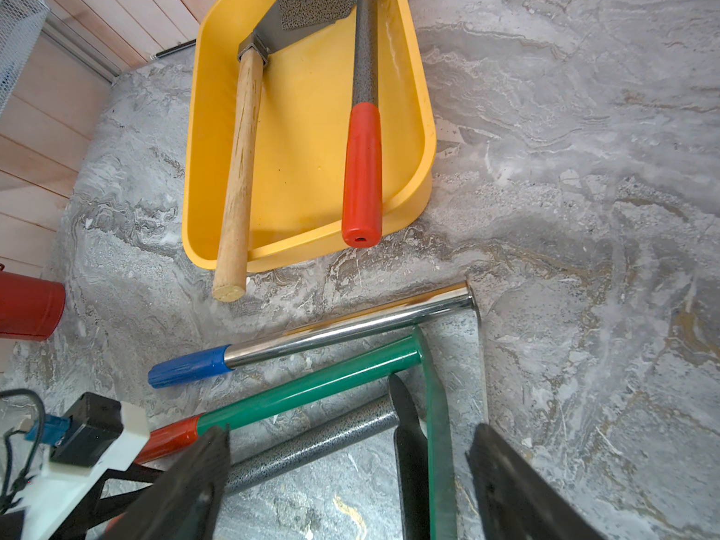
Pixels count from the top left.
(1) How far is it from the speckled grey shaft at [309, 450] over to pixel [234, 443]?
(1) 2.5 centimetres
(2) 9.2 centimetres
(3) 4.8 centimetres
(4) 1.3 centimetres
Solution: 2
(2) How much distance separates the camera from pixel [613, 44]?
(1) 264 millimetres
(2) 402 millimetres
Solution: 1
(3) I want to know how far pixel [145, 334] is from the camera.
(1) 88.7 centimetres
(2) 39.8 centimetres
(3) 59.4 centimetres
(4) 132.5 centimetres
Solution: 2
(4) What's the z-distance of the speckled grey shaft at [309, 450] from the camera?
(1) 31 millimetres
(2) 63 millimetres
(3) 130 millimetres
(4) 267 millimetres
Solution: 4
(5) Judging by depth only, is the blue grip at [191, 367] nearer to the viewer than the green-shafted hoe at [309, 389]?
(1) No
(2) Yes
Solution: 1
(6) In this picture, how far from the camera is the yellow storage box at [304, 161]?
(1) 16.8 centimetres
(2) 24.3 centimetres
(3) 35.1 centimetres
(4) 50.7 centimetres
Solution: 3
